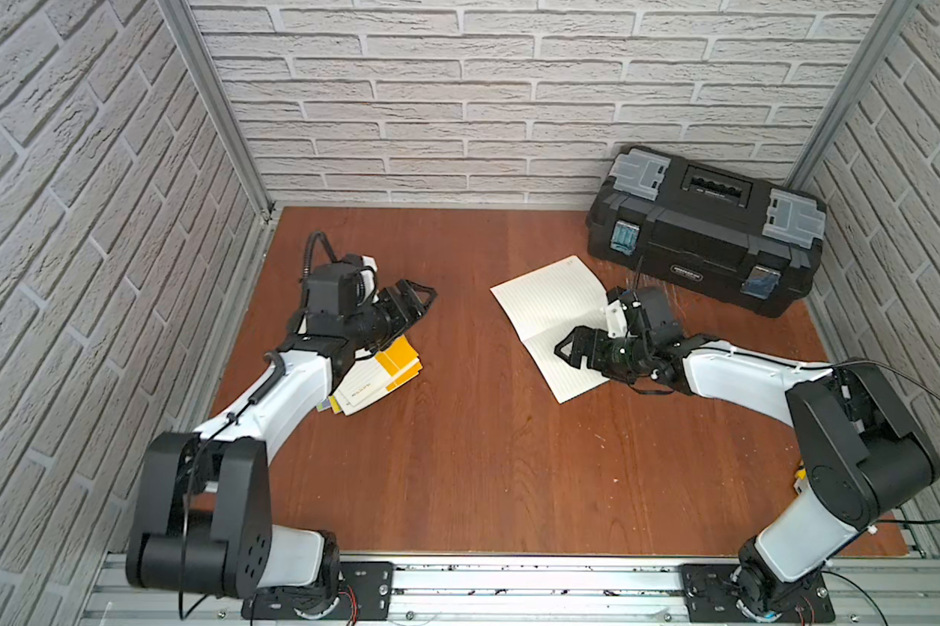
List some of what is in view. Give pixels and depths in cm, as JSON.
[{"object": "black grey toolbox", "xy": [756, 243], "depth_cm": 94.4}]
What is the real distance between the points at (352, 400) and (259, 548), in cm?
44.1
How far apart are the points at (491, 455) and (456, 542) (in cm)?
13.9
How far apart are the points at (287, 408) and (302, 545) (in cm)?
18.9
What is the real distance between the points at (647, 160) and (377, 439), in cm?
72.1
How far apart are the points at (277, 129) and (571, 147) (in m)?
0.61
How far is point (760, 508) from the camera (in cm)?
83.4
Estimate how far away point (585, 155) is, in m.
1.17
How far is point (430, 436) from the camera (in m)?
0.90
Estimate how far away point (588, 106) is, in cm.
107.5
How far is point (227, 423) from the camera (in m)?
0.48
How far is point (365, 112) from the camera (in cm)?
108.7
